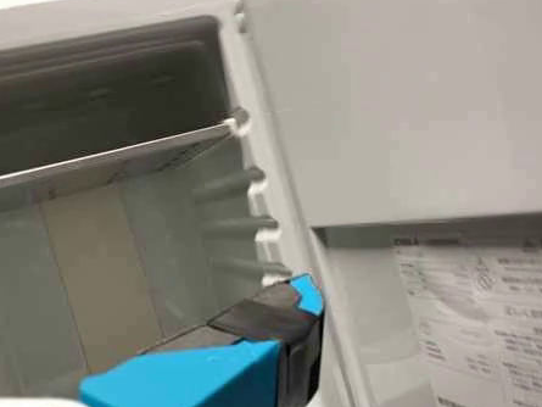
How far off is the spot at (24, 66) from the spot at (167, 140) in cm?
10.4 cm.
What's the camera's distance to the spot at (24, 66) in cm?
35.2 cm.
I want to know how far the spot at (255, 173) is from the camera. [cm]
40.3 cm.
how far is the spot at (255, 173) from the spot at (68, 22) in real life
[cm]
16.2 cm.
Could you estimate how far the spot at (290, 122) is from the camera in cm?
41.1 cm.
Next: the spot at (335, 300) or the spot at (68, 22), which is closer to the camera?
The spot at (68, 22).
